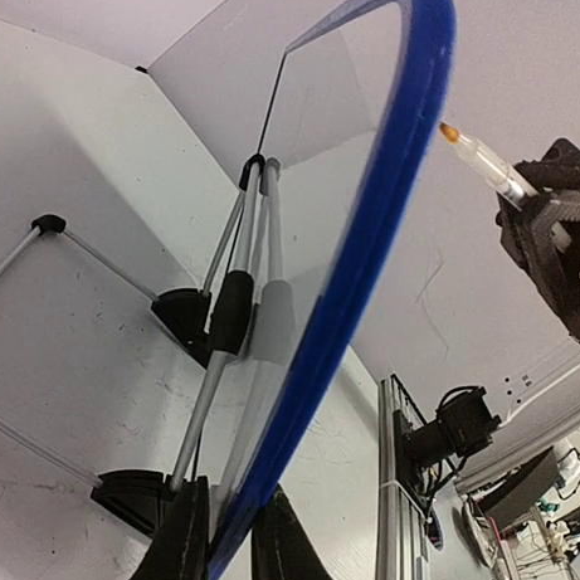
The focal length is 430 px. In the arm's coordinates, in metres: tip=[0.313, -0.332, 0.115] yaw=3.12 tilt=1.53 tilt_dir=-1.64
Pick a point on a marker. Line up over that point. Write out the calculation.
Marker: at (506, 181)
Going straight down, the gripper lands at: (29, 570)
Offset right in the picture ~ 0.017 m
Offset up in the picture ~ 0.066 m
Picture right, in the arm's axes = (cos(yaw), sin(yaw)) = (cos(3.12), sin(3.12)) = (-1.000, 0.022)
Picture up, in the arm's axes = (-sin(yaw), cos(yaw)) = (-0.022, -1.000)
Move = offset right * picture right + offset up * picture up = 0.017 * (-1.000, 0.022) + 0.066 * (-0.022, -1.000) = (-0.018, -0.066) m
Target = tip + move = (0.313, -0.332) + (-0.018, -0.066) = (0.295, -0.398) m
Length of the move = sqrt((-0.018)**2 + (-0.066)**2) = 0.068 m
Lined up to begin with (within 0.02 m)? 0.068 >= 0.02, so no
